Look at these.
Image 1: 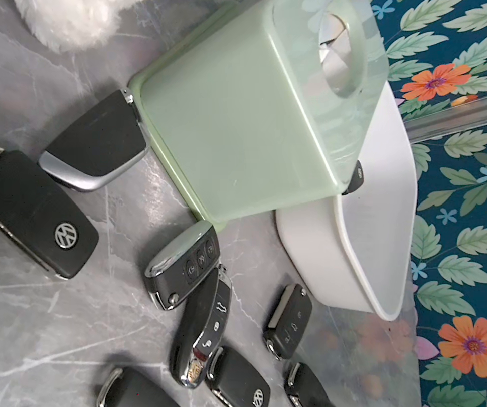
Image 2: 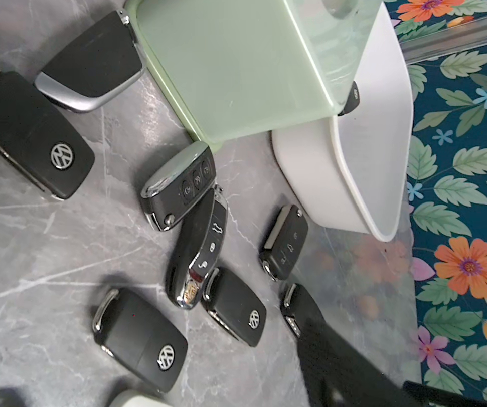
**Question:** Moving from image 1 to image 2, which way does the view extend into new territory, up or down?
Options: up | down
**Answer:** down

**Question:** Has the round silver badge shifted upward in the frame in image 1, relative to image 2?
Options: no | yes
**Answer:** no

